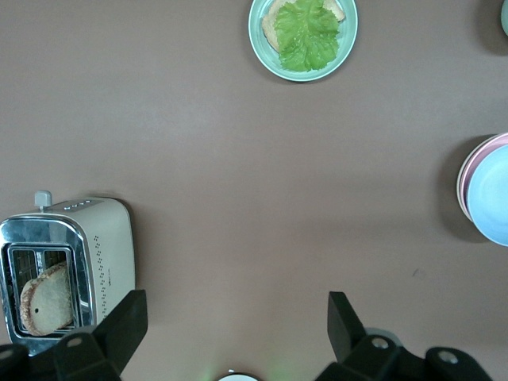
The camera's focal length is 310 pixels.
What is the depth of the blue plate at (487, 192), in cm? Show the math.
Physical span ≈ 14.8 cm
Edge pixels: (487, 155), (487, 237)
Span in the image = 237 − 155 = 82 px
Depth = focal length × physical span ÷ span in the image = 310 × 14.8 ÷ 82 = 56.0 cm
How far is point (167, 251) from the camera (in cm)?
66.2
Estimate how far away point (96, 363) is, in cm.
8.8
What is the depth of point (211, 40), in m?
0.59
